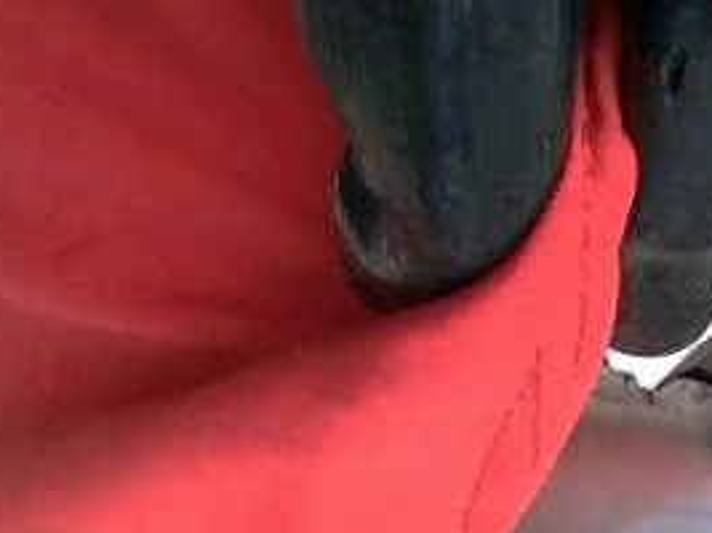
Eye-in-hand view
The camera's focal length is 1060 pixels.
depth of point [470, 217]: 6 centimetres
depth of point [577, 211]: 7 centimetres
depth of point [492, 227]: 7 centimetres
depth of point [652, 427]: 28 centimetres
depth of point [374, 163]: 6 centimetres
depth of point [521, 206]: 7 centimetres
